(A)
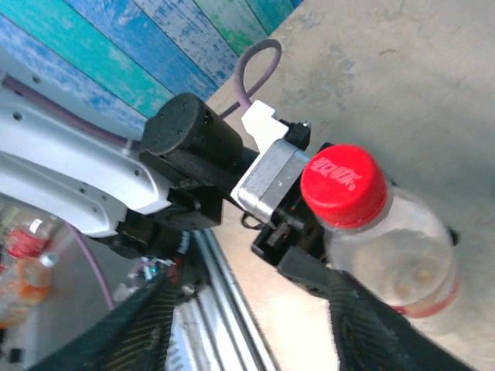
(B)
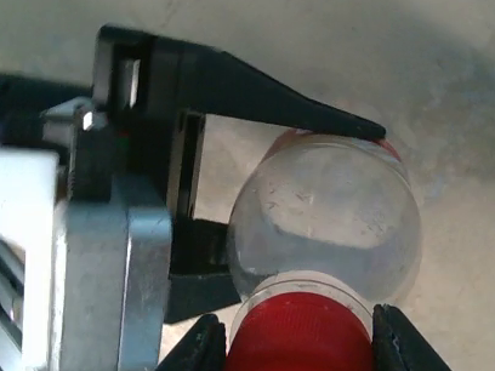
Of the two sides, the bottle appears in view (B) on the right.
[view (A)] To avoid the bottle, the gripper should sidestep left.
